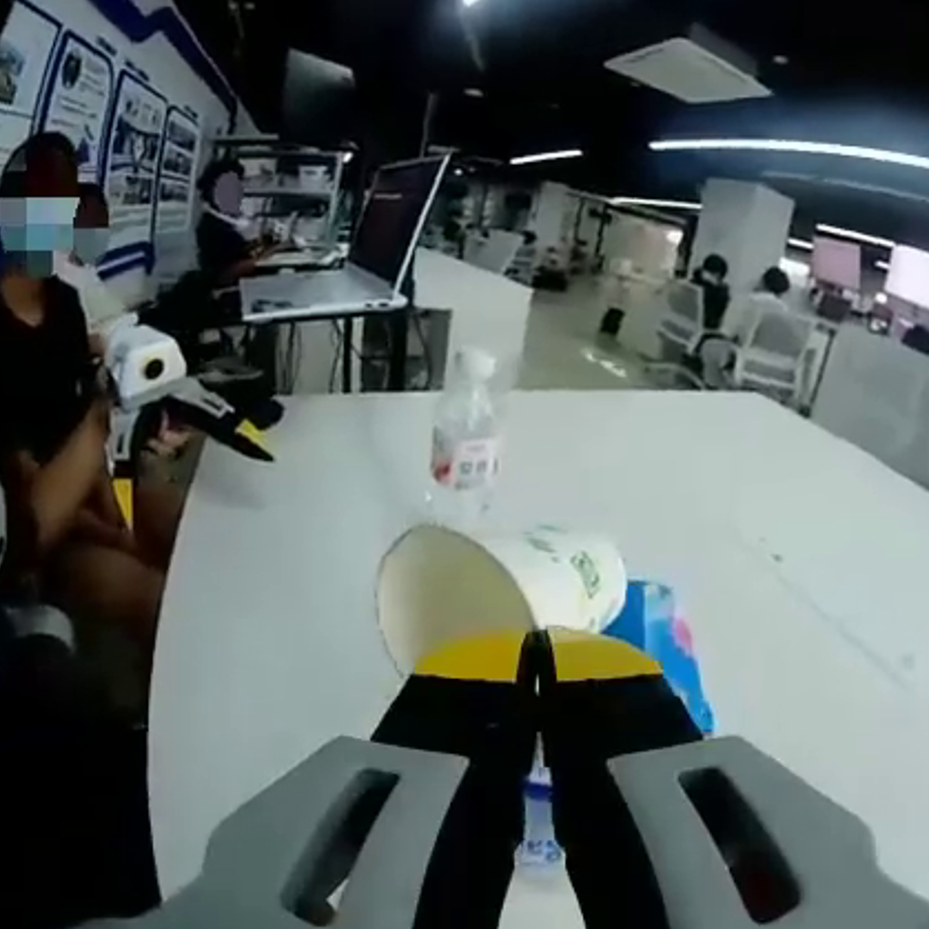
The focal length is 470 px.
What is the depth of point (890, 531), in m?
0.559
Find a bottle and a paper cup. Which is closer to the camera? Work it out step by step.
Bottle: at (468, 424), depth ≈ 38.1 cm
Paper cup: at (448, 584), depth ≈ 13.4 cm
Compare the depths: 13.4 < 38.1
Answer: paper cup
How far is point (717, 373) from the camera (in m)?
3.181
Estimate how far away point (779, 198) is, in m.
4.305
